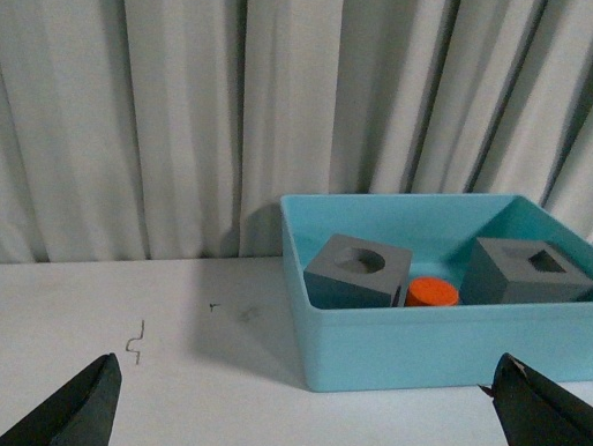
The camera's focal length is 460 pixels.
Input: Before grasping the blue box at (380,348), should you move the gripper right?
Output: Yes
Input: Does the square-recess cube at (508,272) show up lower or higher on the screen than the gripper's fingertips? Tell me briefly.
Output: In the photo, the square-recess cube at (508,272) appears higher than the gripper's fingertips.
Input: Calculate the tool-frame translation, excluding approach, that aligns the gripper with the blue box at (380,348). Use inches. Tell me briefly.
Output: Shift 3.9 in right and 7.6 in down.
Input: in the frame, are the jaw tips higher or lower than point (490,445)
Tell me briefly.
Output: The jaw tips are higher in the frame.
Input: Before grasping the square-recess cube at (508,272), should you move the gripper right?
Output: Yes
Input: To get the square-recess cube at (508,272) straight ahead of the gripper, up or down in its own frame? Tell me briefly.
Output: Move the gripper down.
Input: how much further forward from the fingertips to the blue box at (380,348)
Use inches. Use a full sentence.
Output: Ignoring sideways offset, the blue box at (380,348) is ahead of the fingertips along the gripper's pointing direction by 9.1 in.
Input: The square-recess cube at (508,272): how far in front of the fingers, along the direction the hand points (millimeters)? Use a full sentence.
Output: Along the tool axis, the square-recess cube at (508,272) sits beyond the tool tip by 316 mm.
